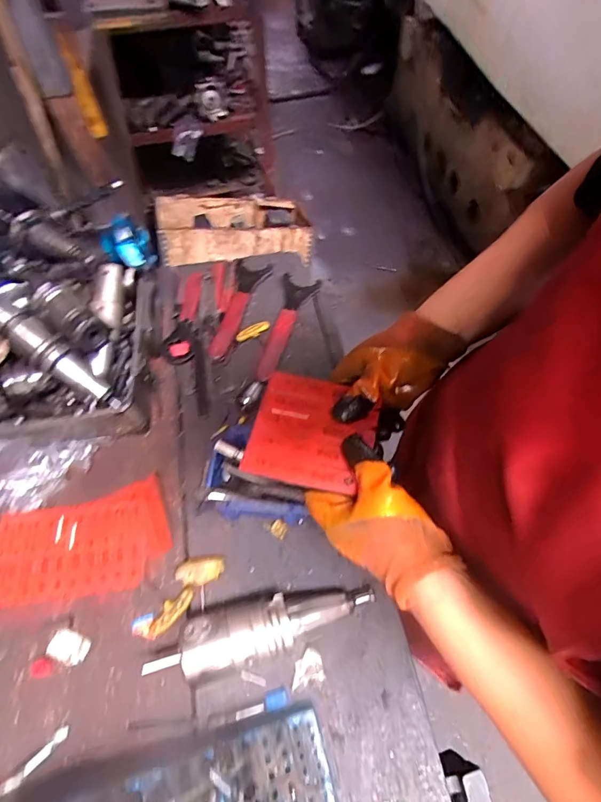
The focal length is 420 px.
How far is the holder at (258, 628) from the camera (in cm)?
46.1
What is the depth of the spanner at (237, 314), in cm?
71.4
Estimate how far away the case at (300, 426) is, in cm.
41.2
